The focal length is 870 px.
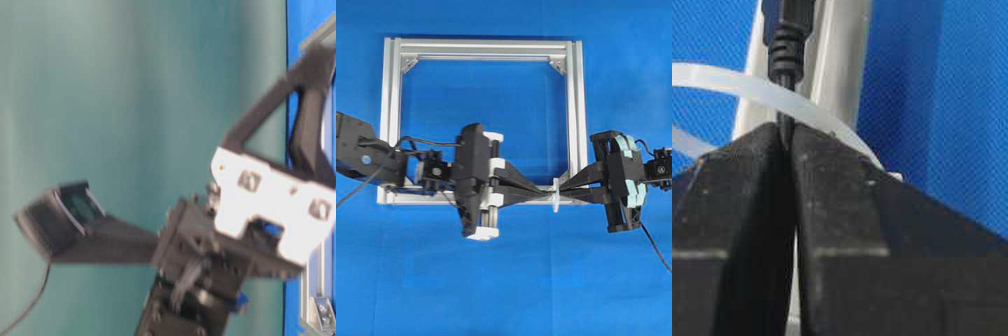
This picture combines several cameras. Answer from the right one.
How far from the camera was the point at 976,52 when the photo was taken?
0.254 meters

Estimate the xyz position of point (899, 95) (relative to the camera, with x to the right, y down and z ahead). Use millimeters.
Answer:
(17, -21, 247)

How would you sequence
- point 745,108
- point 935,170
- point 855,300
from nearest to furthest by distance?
point 855,300 < point 745,108 < point 935,170

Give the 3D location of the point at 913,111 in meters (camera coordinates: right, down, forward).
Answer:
(0.021, -0.016, 0.246)

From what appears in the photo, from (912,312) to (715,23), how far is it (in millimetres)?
186

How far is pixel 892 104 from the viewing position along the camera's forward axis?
0.245 metres

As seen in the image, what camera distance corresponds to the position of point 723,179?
0.373 ft

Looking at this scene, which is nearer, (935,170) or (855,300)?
(855,300)

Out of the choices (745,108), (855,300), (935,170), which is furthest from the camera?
(935,170)

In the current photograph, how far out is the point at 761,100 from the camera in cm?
16.9

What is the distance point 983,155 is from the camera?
0.243 metres

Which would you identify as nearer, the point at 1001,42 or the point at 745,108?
the point at 745,108

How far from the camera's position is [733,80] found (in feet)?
0.538

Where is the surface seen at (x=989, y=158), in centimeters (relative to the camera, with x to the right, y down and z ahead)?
(4.1, -0.3, 24.3)

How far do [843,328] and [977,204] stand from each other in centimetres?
17.0

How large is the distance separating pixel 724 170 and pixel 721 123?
0.399ft

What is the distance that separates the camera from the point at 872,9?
256 millimetres

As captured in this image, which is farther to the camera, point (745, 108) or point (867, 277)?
point (745, 108)

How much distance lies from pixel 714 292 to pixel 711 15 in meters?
0.184

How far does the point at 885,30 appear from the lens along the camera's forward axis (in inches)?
9.99

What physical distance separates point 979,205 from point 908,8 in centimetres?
6.3

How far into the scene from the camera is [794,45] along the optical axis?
164mm
